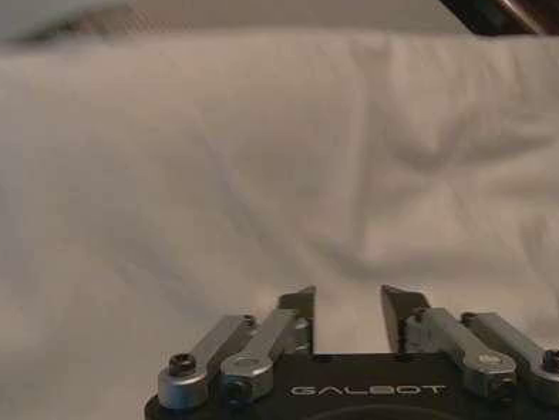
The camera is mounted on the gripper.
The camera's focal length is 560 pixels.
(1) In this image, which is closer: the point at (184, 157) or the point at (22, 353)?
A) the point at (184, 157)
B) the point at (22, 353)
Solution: B)
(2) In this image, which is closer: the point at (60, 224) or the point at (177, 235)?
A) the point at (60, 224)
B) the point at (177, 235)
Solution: A)
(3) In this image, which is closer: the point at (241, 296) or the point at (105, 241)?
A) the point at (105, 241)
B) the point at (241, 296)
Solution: A)
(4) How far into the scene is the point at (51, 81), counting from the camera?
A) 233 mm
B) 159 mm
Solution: A)
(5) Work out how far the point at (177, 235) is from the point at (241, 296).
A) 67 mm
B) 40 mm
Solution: B)
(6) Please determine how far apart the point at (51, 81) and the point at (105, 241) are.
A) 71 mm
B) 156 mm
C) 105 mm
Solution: A)
